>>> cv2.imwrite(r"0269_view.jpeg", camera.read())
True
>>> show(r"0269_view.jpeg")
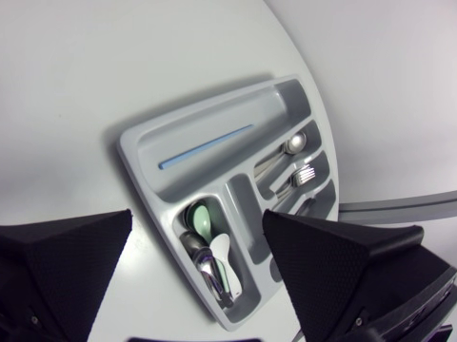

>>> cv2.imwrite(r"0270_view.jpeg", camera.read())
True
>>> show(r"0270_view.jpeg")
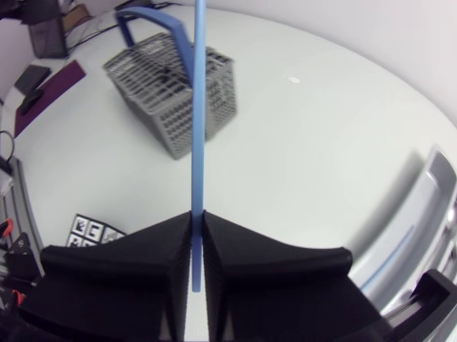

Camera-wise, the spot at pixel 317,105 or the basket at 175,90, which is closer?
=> the basket at 175,90
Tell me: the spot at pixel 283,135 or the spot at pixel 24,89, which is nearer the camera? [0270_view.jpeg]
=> the spot at pixel 283,135
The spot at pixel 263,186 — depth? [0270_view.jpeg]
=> 31.8 centimeters
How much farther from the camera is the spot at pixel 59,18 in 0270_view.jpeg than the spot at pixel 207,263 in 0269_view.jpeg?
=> 28.4 centimeters
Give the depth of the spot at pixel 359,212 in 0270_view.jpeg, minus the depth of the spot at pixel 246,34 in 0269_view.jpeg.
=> -10.2 centimeters
